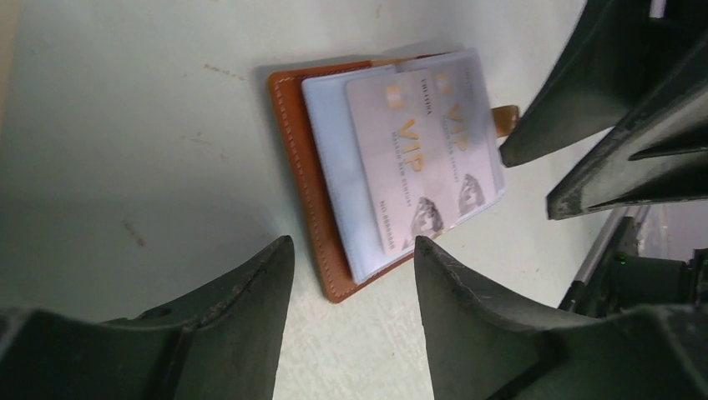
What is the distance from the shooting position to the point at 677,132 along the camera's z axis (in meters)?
0.136

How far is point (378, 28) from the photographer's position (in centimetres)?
18.9

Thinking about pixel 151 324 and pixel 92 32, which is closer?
pixel 151 324

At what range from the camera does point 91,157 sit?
0.361 feet

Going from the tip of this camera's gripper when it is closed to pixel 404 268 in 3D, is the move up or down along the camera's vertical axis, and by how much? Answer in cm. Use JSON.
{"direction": "down", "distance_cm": 2.0}

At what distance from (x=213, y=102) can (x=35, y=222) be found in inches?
2.61

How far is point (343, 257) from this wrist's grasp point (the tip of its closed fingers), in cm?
1.8

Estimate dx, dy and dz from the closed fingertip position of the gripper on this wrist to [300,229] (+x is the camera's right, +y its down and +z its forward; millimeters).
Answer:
(-23, -5, 8)

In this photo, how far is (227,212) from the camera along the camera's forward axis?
137 mm

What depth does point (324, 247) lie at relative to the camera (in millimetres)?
158

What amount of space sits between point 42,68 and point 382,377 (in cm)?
19.0

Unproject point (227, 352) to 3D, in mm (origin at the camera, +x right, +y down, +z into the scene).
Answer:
(-27, 32, 75)

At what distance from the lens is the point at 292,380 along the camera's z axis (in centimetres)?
15.5

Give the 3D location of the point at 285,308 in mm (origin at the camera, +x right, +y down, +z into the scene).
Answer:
(-26, 40, 132)

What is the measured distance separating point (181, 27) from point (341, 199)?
3.49 inches

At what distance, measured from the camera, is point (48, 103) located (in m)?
0.104

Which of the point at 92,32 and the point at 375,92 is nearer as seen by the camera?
the point at 92,32

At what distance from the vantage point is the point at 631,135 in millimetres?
135

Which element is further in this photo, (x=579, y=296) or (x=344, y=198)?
(x=579, y=296)

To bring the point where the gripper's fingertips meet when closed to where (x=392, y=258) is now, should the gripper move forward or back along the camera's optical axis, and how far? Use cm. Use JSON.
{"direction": "forward", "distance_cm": 3.0}

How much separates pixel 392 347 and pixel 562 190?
11.6 centimetres

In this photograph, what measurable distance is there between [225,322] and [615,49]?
0.669ft

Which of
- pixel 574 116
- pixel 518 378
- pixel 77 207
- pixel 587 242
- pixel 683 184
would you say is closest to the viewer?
pixel 518 378

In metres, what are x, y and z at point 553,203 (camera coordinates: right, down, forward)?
(0.086, 0.001, 0.154)

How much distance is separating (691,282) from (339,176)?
1.340 feet

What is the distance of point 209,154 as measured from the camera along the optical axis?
0.133m

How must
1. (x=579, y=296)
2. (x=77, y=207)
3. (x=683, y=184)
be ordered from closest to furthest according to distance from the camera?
(x=77, y=207)
(x=683, y=184)
(x=579, y=296)
